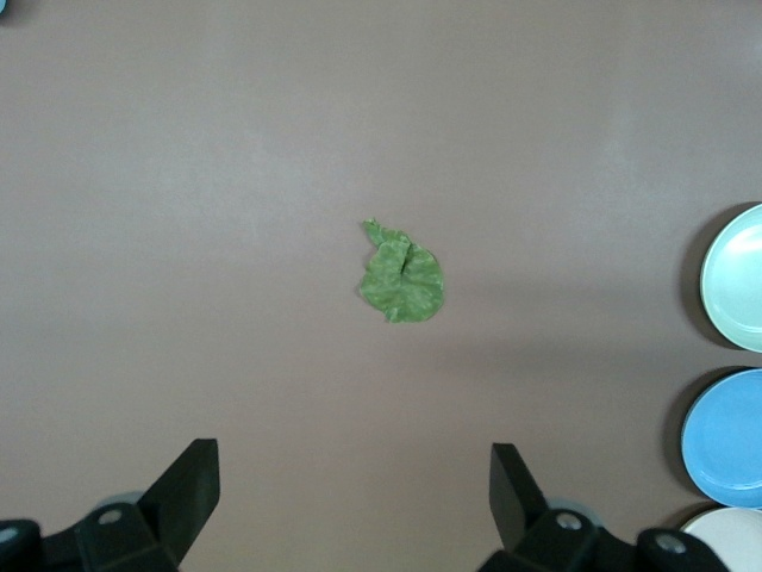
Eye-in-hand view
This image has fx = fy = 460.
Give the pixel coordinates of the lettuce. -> [401, 274]
